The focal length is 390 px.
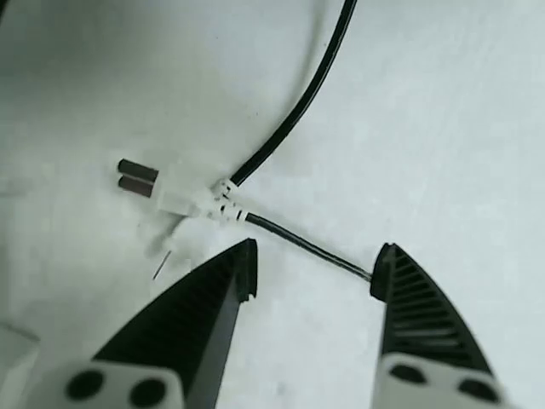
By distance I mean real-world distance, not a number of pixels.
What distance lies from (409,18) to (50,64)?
5.93 inches

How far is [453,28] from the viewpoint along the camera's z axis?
0.163 m

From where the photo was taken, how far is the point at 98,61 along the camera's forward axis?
6.39 inches

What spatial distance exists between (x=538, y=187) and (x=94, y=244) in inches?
8.19

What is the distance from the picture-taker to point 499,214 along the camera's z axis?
0.182m

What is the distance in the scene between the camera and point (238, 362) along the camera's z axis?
196 mm

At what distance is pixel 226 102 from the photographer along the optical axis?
16.7cm

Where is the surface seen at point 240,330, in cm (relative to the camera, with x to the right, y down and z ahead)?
(-1.4, 6.4, 19.2)

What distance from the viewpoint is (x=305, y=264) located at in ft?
0.607

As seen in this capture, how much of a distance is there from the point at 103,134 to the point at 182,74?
0.043 metres

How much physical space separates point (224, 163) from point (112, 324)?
9.7 cm

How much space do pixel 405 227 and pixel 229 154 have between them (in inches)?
3.51

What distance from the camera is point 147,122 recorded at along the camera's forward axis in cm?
16.8

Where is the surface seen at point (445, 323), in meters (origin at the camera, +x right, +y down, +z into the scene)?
(0.042, 0.029, 0.091)

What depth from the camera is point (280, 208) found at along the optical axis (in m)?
0.178

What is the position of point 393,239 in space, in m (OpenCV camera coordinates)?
(0.060, 0.018, 0.183)

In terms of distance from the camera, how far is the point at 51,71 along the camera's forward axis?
6.41 inches

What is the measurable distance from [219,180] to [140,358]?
10.2 centimetres
